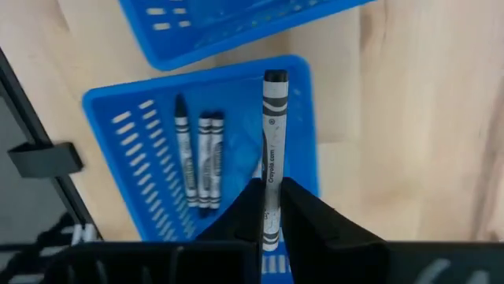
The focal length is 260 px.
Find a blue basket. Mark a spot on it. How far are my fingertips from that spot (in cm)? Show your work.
Where the fingertips would meet: at (275, 187), depth: about 10.9 cm
Blue basket: at (128, 109), depth: about 14.9 cm
Forward = object depth - fingertip depth = 14.9 - 10.9 = 4.0 cm
Right of the fingertips: about -8.2 cm
Down from the fingertips: about -3.9 cm
Total distance = sqrt(forward^2 + right^2 + down^2) = sqrt(4.0^2 + (-8.2)^2 + (-3.9)^2) = 9.9 cm
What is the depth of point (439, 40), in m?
0.148
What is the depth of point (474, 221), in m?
0.196
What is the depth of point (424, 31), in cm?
14.6
